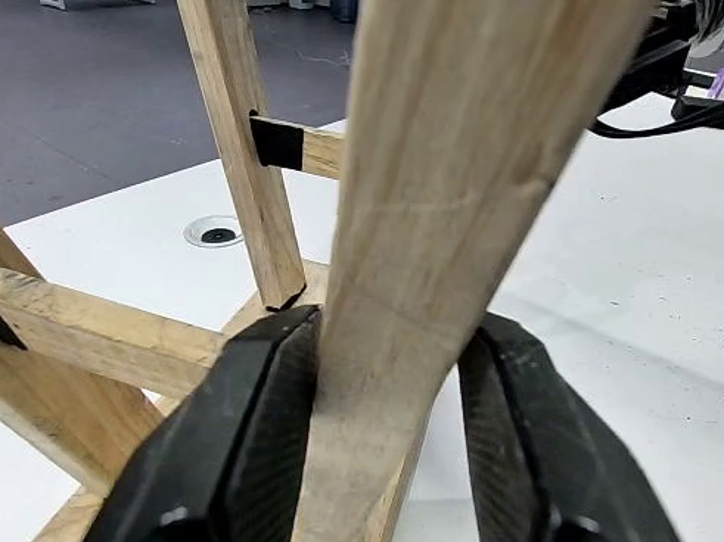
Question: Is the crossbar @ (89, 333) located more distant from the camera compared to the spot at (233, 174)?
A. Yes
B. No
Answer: B.

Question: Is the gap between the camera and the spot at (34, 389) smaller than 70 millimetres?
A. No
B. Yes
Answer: A.

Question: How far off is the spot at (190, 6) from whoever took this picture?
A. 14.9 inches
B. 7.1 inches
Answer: B.

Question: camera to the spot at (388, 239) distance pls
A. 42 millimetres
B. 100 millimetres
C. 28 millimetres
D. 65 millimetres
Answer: D.

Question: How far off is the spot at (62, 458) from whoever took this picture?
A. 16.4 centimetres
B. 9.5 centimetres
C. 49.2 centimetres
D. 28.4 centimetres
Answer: A.

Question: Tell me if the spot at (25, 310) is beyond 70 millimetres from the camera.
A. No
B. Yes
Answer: B.

